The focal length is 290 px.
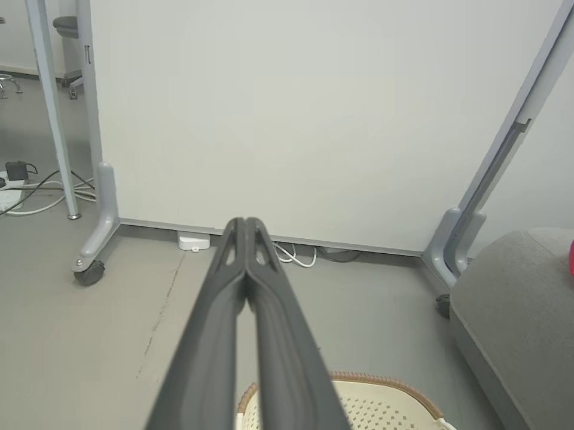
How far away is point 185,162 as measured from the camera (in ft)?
2.400

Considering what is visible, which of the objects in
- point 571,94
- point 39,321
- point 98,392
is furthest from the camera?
point 571,94

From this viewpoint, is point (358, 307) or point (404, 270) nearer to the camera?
point (358, 307)

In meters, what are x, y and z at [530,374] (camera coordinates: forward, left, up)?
(0.501, -0.390, -0.257)

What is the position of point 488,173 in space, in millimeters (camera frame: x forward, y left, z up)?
(835, -538, 113)

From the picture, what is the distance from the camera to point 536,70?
696 millimetres

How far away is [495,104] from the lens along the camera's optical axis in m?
0.729

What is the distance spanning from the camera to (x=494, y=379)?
57.4 centimetres

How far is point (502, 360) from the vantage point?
0.556 meters

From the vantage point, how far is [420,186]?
0.832 meters

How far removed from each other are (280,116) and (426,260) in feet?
2.088

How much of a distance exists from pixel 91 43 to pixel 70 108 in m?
1.908

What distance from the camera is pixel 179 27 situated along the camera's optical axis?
573mm

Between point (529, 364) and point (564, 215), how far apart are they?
652mm

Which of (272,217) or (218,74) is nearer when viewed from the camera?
(218,74)

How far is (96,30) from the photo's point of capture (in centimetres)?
55.6

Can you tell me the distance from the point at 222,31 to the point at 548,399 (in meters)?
0.853

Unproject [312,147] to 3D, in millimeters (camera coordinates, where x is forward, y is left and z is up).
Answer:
(741, -64, 171)

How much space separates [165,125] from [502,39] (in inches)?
30.50

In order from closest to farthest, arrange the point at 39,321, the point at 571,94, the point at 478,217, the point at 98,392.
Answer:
the point at 98,392 → the point at 39,321 → the point at 571,94 → the point at 478,217

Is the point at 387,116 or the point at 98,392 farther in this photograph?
the point at 387,116

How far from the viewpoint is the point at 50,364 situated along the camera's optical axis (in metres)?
0.512

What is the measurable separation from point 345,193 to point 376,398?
486 millimetres
